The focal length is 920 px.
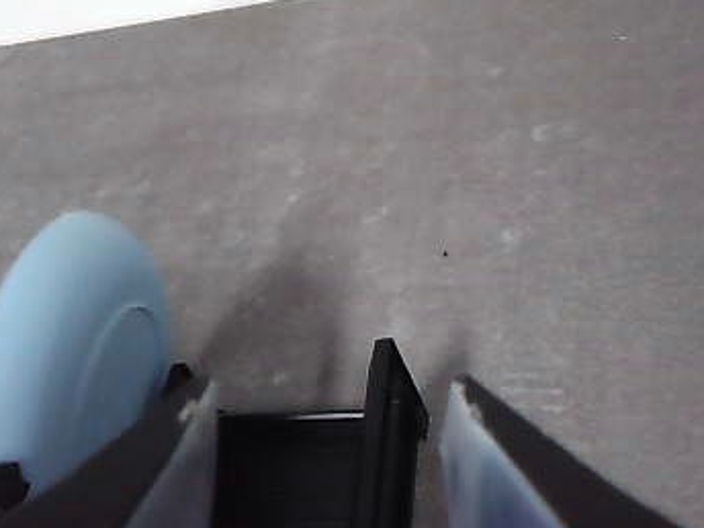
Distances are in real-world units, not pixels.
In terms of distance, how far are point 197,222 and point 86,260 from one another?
272 mm

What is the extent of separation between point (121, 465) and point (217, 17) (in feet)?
2.419

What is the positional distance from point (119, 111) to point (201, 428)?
2.200 ft

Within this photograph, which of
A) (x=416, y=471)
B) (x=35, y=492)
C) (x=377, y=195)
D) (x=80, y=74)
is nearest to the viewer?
(x=35, y=492)

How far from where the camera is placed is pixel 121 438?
0.342ft

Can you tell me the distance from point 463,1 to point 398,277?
0.866 feet

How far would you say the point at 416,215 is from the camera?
1.918ft

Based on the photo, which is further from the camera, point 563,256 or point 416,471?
point 563,256

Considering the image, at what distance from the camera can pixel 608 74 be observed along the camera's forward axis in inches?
24.01

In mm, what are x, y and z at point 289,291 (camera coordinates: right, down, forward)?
(-39, 17, 576)

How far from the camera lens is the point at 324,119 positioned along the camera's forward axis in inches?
26.25

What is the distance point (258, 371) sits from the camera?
1.792 ft

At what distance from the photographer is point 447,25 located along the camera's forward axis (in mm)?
693

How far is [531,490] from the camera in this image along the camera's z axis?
96 millimetres

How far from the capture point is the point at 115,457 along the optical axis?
10.3 cm

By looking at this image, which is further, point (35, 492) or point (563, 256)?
point (563, 256)

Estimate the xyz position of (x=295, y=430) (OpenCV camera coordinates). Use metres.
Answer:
(-0.030, 0.089, 0.498)

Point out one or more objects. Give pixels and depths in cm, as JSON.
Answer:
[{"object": "blue plate", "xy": [62, 348], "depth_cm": 34.8}]
